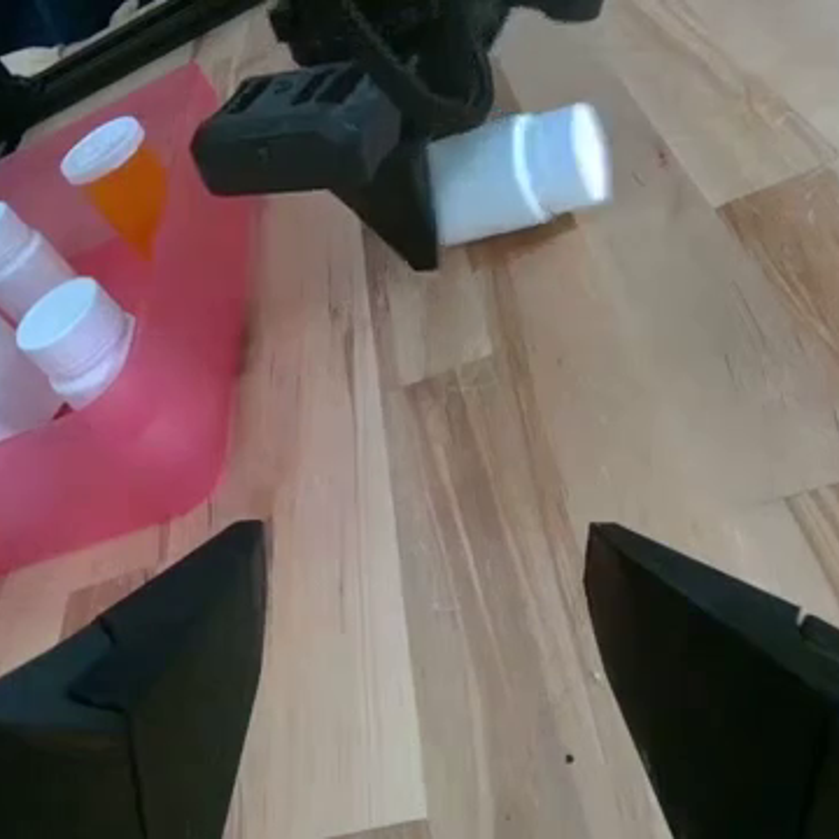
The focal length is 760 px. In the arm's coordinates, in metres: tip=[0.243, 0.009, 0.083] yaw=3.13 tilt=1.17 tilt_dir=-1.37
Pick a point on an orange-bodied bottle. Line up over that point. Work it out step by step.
Orange-bodied bottle: pixel (110, 164)
Where the gripper would land: (598, 764)
Offset right in the image ≈ -0.160 m
Offset up in the image ≈ 0.278 m
Image right, in the arm's axes = (cos(yaw), sin(yaw)) = (cos(3.13), sin(3.13)) = (-1.000, 0.012)
Image up, in the arm's axes = (-sin(yaw), cos(yaw)) = (-0.012, -1.000)
Move = offset right × image right + offset up × image up = -0.160 × (-1.000, 0.012) + 0.278 × (-0.012, -1.000) = (0.157, -0.280) m
Goal = tip + move = (0.243, 0.009) + (0.157, -0.280) = (0.400, -0.271) m
Distance to move = √(0.157² + (-0.280)²) = 0.321 m
Lined up to begin with (within 0.02 m)? 0.321 ≥ 0.02, so no
